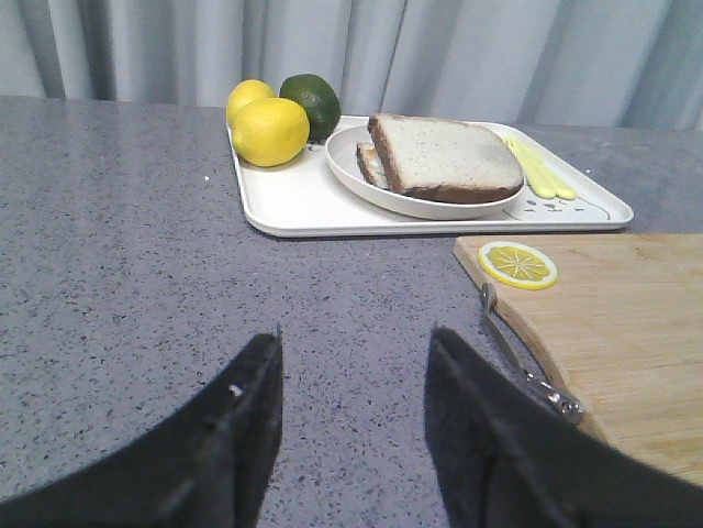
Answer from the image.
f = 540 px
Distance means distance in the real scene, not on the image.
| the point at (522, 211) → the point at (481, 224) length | 3.1 in |
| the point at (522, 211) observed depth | 20.6 in |
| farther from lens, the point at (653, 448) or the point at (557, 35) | The point at (557, 35) |
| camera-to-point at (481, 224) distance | 18.4 in |
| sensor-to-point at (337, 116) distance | 23.3 in |
